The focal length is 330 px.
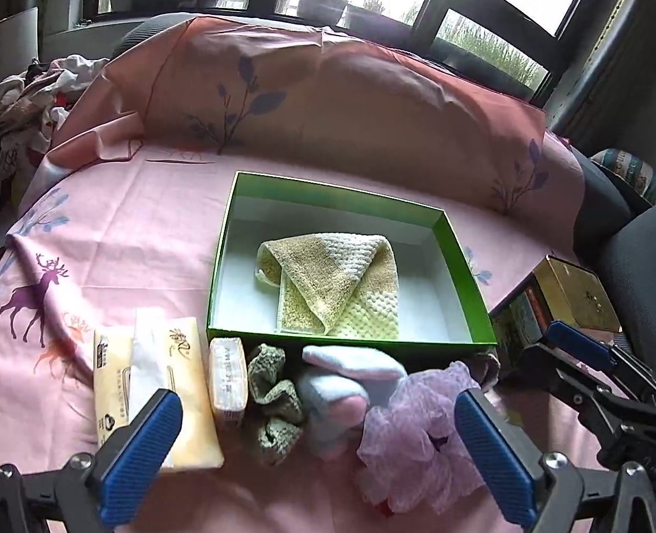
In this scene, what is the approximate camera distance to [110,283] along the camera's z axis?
0.29 metres

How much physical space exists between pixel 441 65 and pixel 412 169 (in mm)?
858

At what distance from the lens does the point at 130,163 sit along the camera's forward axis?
0.41 metres

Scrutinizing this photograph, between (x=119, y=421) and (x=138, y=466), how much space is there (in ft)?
0.46

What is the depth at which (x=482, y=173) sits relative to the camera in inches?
23.91

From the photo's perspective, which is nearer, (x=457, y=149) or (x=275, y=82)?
(x=275, y=82)

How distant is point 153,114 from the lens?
0.48 m

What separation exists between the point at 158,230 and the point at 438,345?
13.12 inches

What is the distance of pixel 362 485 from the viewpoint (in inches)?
8.73

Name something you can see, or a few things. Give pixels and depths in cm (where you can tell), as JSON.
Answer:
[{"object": "purple mesh puff", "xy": [419, 441]}, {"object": "folded yellow towel", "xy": [332, 288], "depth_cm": 33.2}, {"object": "gold tin", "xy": [574, 295], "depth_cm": 27.2}, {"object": "grey-green knit cloth", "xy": [274, 402], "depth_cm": 21.5}, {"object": "small packet", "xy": [228, 383], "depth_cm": 20.2}, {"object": "green box", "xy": [463, 282], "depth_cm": 36.1}]

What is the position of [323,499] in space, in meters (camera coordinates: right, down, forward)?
(-0.003, 0.190, 0.218)

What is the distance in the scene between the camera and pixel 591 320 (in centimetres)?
25.7

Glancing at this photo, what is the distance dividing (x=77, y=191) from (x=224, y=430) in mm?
376

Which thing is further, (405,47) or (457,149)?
(405,47)

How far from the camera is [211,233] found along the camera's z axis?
0.37 metres

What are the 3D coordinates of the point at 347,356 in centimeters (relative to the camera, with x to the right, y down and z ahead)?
(1.4, 6.5, 23.0)

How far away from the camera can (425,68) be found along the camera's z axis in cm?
55.0

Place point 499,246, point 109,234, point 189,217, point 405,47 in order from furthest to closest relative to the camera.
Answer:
point 405,47 → point 499,246 → point 189,217 → point 109,234
